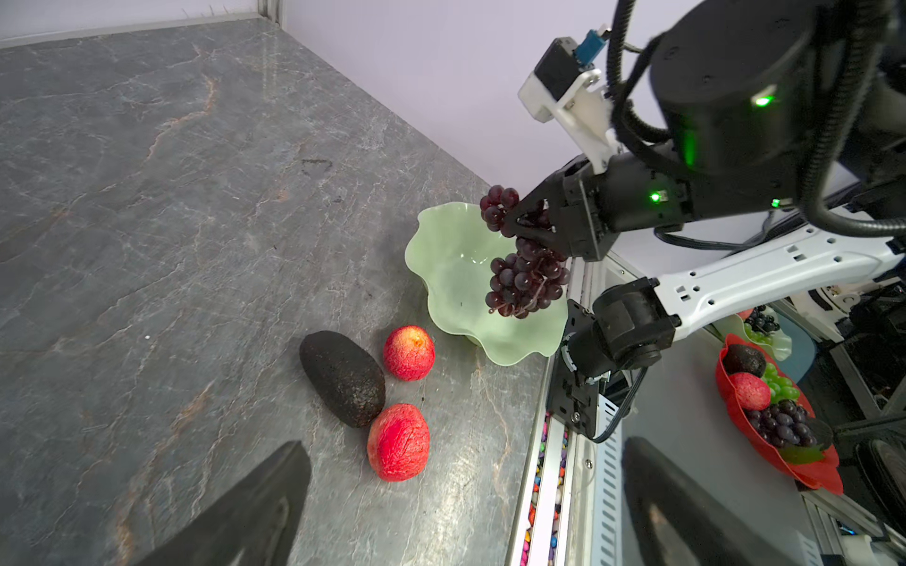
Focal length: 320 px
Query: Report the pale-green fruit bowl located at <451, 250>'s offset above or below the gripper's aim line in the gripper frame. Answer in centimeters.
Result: The TCP, moving up or down in the gripper's own frame to center on the pale-green fruit bowl located at <451, 250>, needs to go 8.2 centimeters down.
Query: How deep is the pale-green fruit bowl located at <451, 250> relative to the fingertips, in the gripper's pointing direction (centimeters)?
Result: The pale-green fruit bowl located at <451, 250> is 36.0 centimeters ahead.
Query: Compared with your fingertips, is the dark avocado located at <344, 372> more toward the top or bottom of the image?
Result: The dark avocado located at <344, 372> is closer to the top edge than the fingertips.
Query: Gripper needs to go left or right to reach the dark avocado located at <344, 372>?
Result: Left for the dark avocado located at <344, 372>.
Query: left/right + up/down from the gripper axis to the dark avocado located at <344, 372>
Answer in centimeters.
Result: To line the gripper up with the dark avocado located at <344, 372> in its own frame, it should move 9.4 centimeters left and 10.1 centimeters down.
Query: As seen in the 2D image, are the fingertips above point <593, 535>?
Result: Yes.
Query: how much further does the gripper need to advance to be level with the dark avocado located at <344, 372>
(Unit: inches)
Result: Approximately 5.9 inches.
